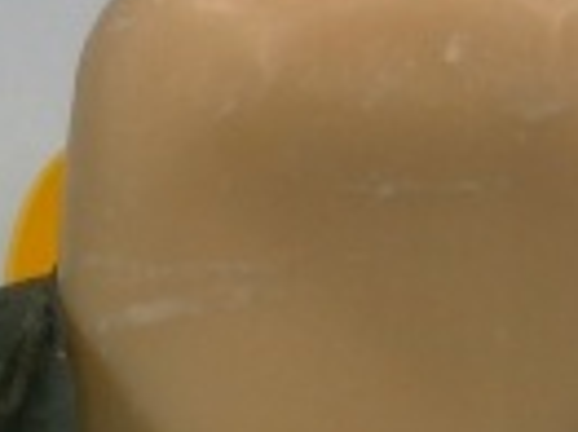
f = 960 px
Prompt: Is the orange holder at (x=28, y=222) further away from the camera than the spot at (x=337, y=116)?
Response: Yes

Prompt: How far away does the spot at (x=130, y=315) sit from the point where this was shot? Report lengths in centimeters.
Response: About 8.2 cm

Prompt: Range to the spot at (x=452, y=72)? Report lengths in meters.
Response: About 0.078 m

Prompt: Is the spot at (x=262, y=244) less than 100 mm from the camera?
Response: Yes

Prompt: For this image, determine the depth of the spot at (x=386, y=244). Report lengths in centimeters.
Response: About 7.9 cm

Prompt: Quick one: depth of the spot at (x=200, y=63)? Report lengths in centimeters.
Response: About 7.9 cm

